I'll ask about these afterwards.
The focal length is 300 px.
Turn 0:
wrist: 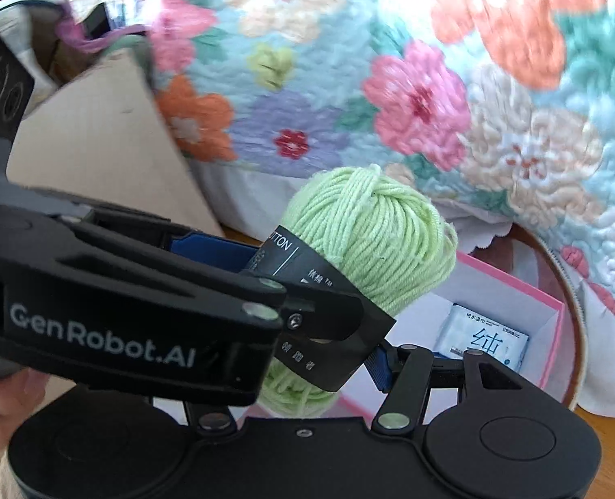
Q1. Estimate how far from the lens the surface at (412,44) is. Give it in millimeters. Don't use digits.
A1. two hundred forty-three millimetres

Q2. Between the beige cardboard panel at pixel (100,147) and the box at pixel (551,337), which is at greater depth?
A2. the beige cardboard panel

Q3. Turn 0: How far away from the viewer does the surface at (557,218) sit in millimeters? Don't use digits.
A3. two hundred eight millimetres

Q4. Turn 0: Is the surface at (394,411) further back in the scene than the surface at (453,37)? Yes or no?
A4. no

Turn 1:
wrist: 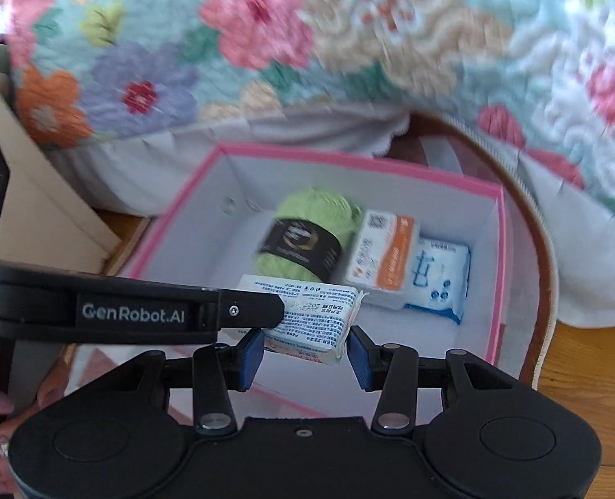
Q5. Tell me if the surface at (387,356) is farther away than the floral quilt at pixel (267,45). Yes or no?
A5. no

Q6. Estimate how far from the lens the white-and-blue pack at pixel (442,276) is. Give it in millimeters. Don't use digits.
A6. two hundred sixty-two millimetres

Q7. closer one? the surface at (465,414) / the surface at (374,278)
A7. the surface at (465,414)

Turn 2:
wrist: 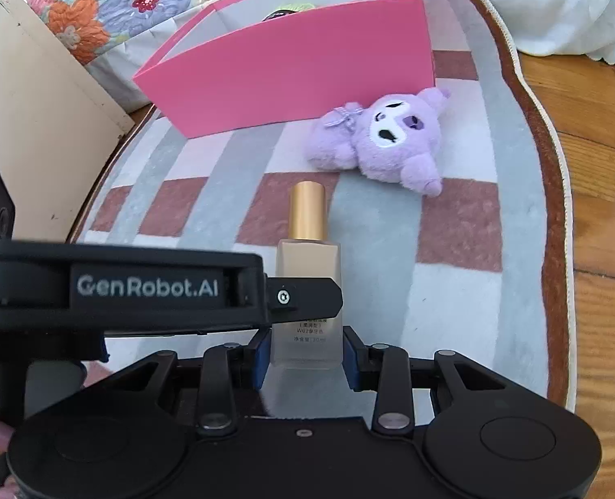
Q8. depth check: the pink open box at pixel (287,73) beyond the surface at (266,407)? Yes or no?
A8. yes

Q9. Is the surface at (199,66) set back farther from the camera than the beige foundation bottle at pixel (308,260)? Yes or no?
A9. yes

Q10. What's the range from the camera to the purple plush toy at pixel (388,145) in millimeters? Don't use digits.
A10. one hundred seventy-seven millimetres

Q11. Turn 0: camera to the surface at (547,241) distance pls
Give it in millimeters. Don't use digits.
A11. two hundred fifty millimetres

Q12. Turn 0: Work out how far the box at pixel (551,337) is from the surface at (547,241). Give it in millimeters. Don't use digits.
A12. one hundred two millimetres

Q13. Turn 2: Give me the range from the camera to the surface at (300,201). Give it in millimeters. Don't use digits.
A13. one hundred fifty-four millimetres

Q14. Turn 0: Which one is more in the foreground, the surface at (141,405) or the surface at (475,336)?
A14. the surface at (141,405)

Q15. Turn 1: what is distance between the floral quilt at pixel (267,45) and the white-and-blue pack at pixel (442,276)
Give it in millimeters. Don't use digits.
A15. two hundred seventy-eight millimetres

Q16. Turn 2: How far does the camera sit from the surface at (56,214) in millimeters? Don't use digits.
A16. three hundred twenty-six millimetres

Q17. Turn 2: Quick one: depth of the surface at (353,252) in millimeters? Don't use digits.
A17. one hundred eighty-seven millimetres

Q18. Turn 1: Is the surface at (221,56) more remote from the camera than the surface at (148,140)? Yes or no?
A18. no

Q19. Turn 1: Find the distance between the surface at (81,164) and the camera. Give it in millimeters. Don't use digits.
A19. three hundred fifty-four millimetres

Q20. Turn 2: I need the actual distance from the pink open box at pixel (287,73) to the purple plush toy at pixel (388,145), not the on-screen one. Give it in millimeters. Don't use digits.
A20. one hundred ten millimetres

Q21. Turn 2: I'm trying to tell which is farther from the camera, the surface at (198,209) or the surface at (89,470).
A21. the surface at (198,209)

